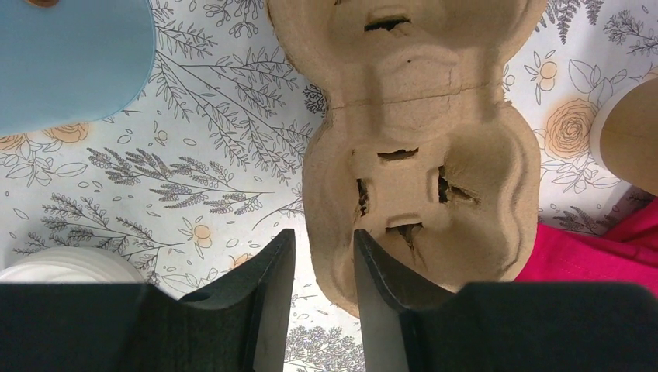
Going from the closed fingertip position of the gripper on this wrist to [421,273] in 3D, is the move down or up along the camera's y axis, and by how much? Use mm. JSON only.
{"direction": "down", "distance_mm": 24}

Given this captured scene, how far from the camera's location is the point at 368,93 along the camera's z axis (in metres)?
0.132

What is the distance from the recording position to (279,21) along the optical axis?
120 millimetres

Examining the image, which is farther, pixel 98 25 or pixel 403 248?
pixel 403 248

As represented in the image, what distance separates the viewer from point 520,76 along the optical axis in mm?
205

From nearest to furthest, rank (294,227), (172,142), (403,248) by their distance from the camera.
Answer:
(403,248) < (172,142) < (294,227)

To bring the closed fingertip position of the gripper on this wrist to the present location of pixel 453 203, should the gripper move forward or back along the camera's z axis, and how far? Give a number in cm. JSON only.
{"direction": "forward", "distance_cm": 3.0}

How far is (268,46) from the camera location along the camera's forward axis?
0.629 feet

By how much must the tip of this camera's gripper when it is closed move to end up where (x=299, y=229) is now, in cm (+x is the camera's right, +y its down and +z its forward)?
(-1.9, 0.8, 8.0)

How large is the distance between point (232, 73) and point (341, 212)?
11.2 cm

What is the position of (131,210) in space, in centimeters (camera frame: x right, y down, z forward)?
(-13.1, 1.4, 21.8)

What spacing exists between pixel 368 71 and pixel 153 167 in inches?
6.08

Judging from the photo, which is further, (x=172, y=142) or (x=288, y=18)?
(x=172, y=142)

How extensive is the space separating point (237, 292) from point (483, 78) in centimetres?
12.4

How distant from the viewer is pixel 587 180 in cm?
23.0

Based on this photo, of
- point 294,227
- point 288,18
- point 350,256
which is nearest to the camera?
point 288,18

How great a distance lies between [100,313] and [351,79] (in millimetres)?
116

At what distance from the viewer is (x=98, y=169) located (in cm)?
20.8

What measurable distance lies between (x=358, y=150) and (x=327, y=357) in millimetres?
181

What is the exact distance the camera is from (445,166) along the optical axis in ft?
0.597

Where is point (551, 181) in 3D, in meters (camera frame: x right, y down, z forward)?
(0.153, -0.005, 0.229)

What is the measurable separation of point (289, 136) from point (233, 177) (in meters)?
0.045

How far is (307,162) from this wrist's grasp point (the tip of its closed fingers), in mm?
33

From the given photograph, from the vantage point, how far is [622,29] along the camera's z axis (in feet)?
0.656

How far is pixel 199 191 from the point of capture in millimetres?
217

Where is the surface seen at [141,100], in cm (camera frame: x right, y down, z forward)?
(-11.3, -5.3, 19.7)

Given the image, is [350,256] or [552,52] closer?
[350,256]
